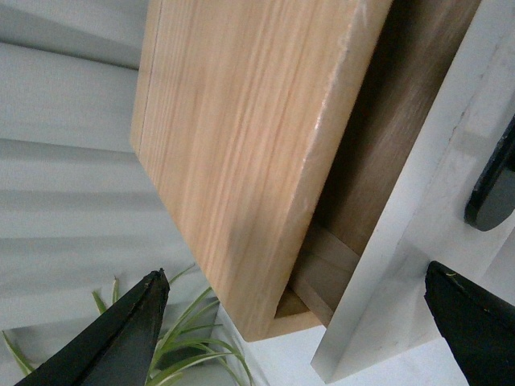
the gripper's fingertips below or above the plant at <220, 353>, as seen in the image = above
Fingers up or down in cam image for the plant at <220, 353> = down
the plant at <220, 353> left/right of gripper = left
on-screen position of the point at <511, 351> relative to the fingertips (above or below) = below
